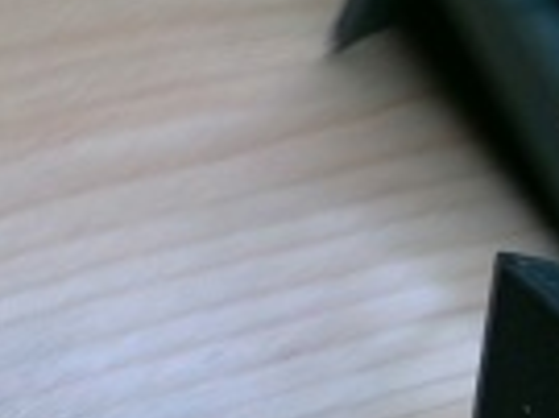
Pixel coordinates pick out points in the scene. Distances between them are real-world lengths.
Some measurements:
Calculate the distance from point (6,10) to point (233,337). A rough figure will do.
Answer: 9 cm
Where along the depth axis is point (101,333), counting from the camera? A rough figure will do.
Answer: 15 cm
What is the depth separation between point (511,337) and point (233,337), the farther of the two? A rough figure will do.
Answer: 6 cm
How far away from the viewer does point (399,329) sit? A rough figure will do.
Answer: 17 cm
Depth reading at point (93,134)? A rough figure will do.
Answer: 17 cm
